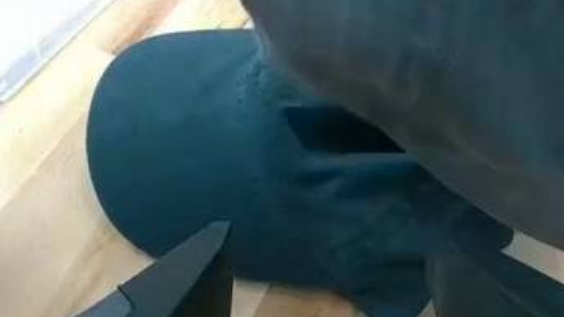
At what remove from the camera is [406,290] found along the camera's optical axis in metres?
0.240

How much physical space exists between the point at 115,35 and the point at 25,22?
55 mm

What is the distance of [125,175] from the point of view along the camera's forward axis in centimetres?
24.5

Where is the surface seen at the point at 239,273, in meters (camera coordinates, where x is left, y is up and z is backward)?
(0.020, -0.054, -0.248)

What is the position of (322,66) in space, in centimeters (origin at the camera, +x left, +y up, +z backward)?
(-1.1, 2.5, -14.5)

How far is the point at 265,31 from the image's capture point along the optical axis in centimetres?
14.9

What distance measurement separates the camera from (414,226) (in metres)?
0.228

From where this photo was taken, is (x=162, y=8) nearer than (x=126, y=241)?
No

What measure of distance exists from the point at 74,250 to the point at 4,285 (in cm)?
3.3

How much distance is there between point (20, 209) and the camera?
0.264 metres

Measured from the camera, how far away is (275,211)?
9.33 inches

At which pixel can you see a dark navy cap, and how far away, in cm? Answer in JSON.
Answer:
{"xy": [239, 188], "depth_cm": 24.0}

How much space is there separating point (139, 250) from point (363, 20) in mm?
172

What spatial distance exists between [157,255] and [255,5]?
145 millimetres

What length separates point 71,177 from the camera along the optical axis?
27.7cm

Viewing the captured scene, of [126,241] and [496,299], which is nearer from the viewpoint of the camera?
[496,299]

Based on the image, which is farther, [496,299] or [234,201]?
[234,201]

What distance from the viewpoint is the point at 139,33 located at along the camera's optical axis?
33.7cm
